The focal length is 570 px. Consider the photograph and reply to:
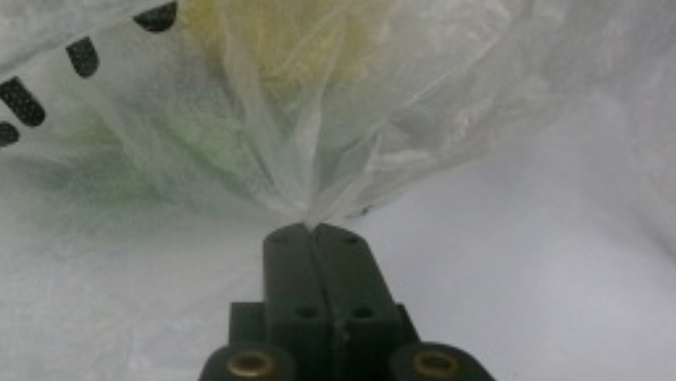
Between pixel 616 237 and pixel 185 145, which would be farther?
pixel 616 237

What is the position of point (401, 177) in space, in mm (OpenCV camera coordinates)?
(22, -4, 211)

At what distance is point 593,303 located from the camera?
0.22 m

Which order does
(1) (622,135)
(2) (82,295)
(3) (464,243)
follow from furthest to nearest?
(1) (622,135) → (3) (464,243) → (2) (82,295)

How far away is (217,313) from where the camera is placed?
0.17 m

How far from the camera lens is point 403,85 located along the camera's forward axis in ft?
0.67

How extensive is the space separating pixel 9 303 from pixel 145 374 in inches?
1.94

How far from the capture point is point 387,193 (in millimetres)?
212

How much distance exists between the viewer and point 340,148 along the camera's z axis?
0.633ft

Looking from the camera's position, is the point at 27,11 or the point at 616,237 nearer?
the point at 27,11

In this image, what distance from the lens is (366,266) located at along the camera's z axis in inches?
3.93

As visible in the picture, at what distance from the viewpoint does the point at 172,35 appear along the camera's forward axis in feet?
0.62

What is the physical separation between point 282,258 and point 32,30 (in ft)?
0.41

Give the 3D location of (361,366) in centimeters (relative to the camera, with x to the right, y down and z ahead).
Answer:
(0.3, 2.5, 8.0)

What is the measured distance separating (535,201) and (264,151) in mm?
114

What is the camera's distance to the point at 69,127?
0.19m

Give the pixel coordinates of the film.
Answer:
(316, 190)
